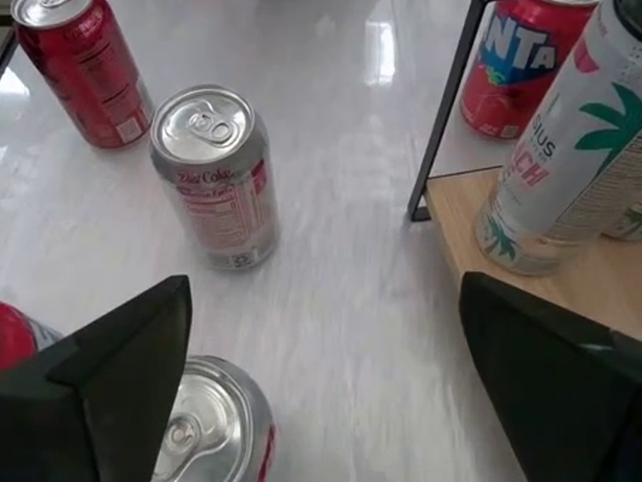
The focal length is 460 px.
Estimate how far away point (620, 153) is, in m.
0.168
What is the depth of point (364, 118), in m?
0.396
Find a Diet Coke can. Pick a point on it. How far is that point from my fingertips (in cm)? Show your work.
Where the fingertips would meet: at (325, 305), depth ≈ 10.9 cm
Diet Coke can: at (209, 178), depth ≈ 23.1 cm
Forward = object depth - fingertip depth = 23.1 - 10.9 = 12.2 cm
Right of the fingertips ≈ -4.6 cm
Down from the fingertips ≈ -4.3 cm
Distance = √(forward² + right² + down²) = √(12.2² + (-4.6)² + (-4.3)²) = 13.7 cm
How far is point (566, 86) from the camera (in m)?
0.174
